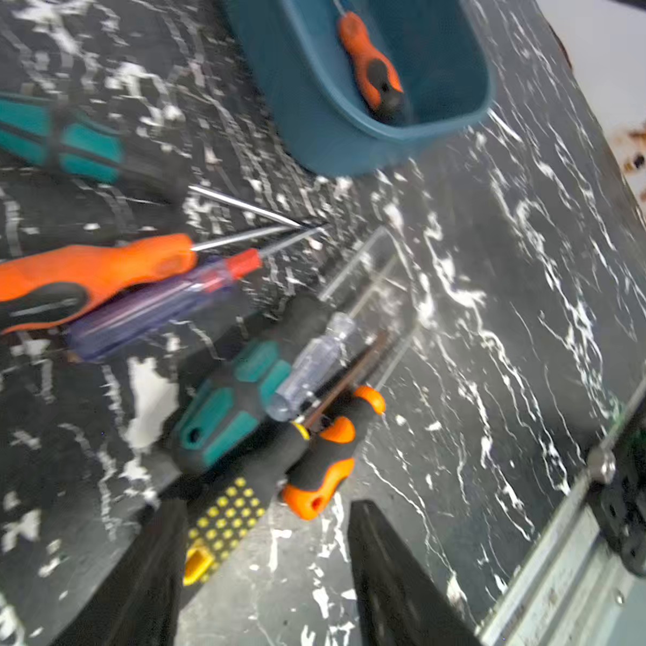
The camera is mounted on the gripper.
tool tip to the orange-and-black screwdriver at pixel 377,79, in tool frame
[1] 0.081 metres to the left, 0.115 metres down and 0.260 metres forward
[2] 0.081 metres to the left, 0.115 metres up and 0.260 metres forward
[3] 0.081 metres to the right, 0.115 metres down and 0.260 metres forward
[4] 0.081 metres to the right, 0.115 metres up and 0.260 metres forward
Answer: 4
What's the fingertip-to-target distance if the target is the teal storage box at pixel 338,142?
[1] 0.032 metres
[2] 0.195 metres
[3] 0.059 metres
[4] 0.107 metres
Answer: 2
